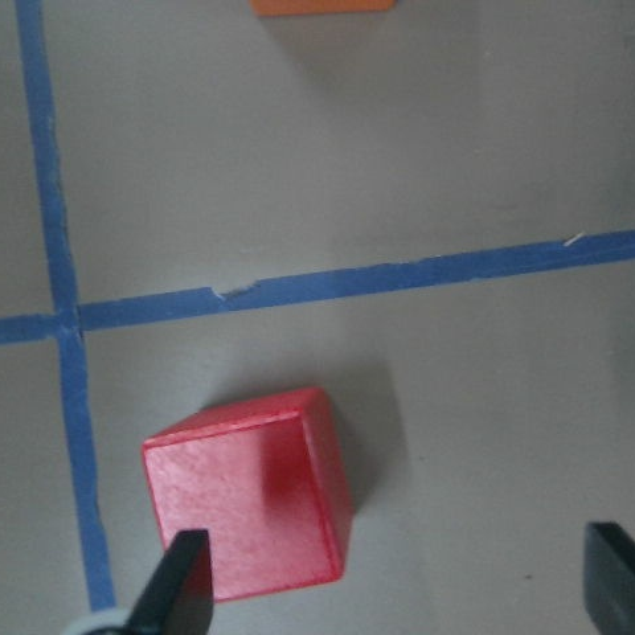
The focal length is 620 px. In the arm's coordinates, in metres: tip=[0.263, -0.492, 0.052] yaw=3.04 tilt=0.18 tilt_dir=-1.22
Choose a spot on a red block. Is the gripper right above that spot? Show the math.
Red block: pixel (249, 470)
Going straight down, the gripper lands at: (395, 490)
Gap right in the image ≈ -0.039 m
Gap up in the image ≈ 0.017 m
Image right, in the arm's axes = (cos(yaw), sin(yaw)) = (cos(3.04), sin(3.04)) = (-0.995, 0.101)
Image up, in the arm's axes = (-sin(yaw), cos(yaw)) = (-0.101, -0.995)
Move = gap right × image right + gap up × image up = -0.039 × (-0.995, 0.101) + 0.017 × (-0.101, -0.995) = (0.037, -0.021) m
Target = tip + move = (0.263, -0.492) + (0.037, -0.021) = (0.300, -0.513) m
Length of the move = √(0.037² + (-0.021)²) = 0.043 m
Lined up (within 0.02 m)? 0.043 ≥ 0.02, so no
